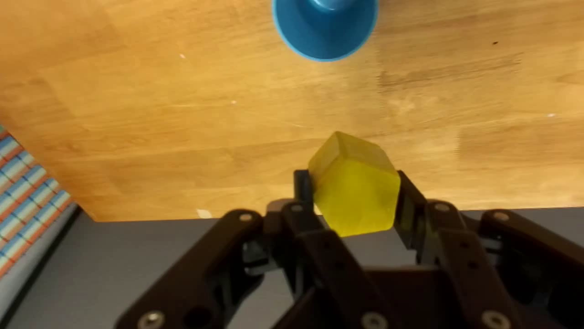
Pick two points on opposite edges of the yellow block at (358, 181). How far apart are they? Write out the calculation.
Physical size ≈ 3.8 cm
Edge pixels: (313, 189), (399, 175)
Size in pixels = sqrt((399 - 313)^2 + (189 - 175)^2) = 87 px
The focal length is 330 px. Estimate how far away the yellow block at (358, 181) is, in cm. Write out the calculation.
Distance = focal length * physical size / size in pixels = 330 * 3.8 / 87 = 14.4 cm
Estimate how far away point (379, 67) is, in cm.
36.3
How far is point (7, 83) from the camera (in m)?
0.492
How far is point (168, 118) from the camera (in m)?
0.476
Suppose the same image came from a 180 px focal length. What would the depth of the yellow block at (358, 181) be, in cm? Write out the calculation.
Distance = focal length * physical size / size in pixels = 180 * 3.8 / 87 = 7.9 cm
